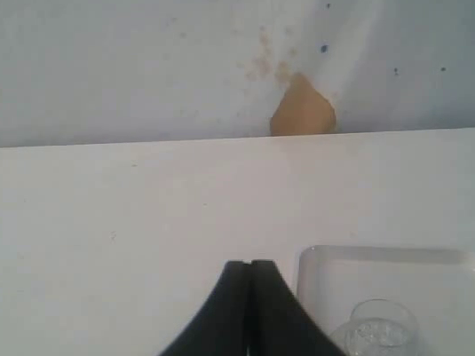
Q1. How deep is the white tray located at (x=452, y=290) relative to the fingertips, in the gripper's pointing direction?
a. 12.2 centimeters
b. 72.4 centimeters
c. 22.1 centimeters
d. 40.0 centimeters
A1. c

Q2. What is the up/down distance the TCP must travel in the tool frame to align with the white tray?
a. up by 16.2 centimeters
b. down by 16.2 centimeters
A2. b

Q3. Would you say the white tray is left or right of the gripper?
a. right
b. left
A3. a

